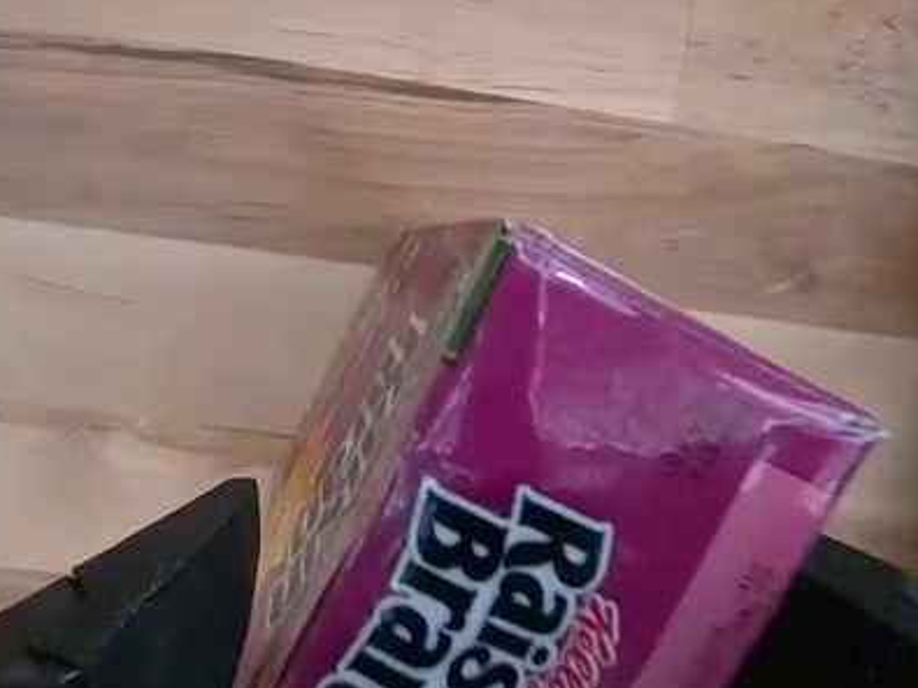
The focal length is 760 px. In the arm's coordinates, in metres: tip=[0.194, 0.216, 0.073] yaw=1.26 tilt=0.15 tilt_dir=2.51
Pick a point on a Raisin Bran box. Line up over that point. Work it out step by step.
Raisin Bran box: at (563, 479)
Where the gripper would land: (467, 505)
Error right in the picture ≈ 0.004 m
Error up in the picture ≈ 0.018 m
Picture right, in the arm's axes = (cos(yaw), sin(yaw)) = (cos(1.26), sin(1.26)) = (0.306, 0.952)
Picture up, in the arm's axes = (-sin(yaw), cos(yaw)) = (-0.952, 0.306)
Move = error right × picture right + error up × picture up = 0.004 × (0.306, 0.952) + 0.018 × (-0.952, 0.306) = (-0.016, 0.009) m
Goal = tip + move = (0.194, 0.216) + (-0.016, 0.009) = (0.178, 0.225) m
Length of the move = √((-0.016)² + 0.009²) = 0.018 m
Lined up to begin with (within 0.02 m)? 0.018 < 0.02, so yes
